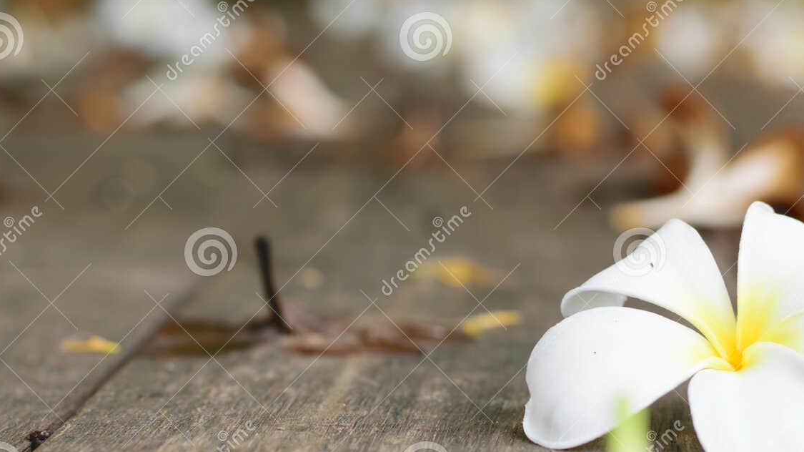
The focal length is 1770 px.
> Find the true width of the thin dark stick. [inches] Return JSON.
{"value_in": 0.1}
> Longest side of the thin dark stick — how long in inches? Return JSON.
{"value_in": 0.9}
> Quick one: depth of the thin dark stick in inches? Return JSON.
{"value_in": 16.3}
